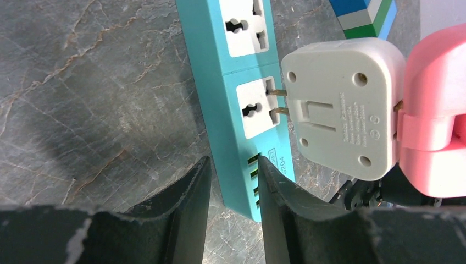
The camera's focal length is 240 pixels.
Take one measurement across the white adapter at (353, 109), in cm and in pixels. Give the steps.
Physical size ≈ 5.0 cm
Edges: (288, 109), (393, 109)
Size in pixels = 393 - 288 = 105 px
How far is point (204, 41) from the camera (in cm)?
13.3
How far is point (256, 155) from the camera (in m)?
0.15
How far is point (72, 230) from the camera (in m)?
0.03
